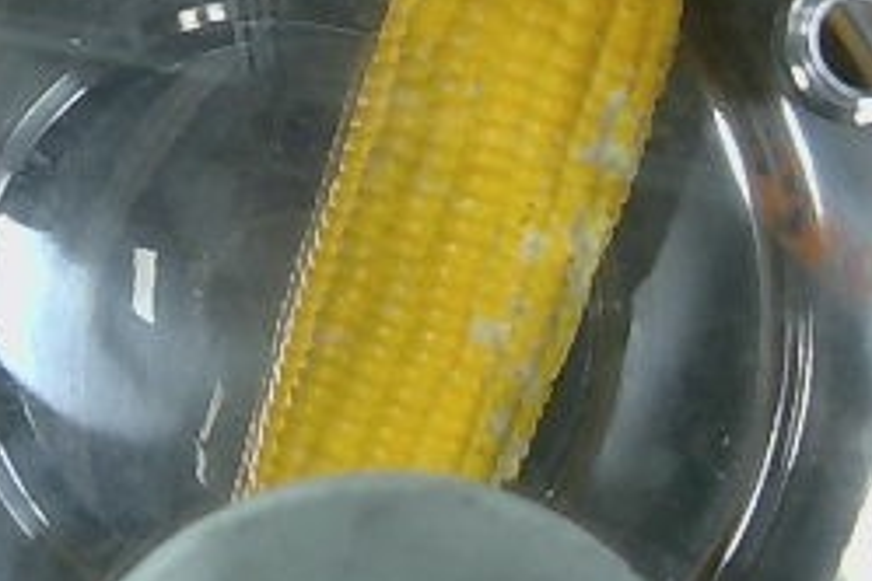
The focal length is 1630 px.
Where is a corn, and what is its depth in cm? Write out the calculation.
Position in the image: (495, 127)
Edge pixels: (334, 165), (600, 254)
Span in the image = √((600 - 334)² + (254 - 165)²) = 280 px
Actual span ≈ 4.8 cm
Distance = focal length × actual span / span in the image = 1630 × 4.8 / 280 = 27.9 cm
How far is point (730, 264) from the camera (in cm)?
29.4
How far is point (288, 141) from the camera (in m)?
0.28
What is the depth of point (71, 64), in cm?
26.2
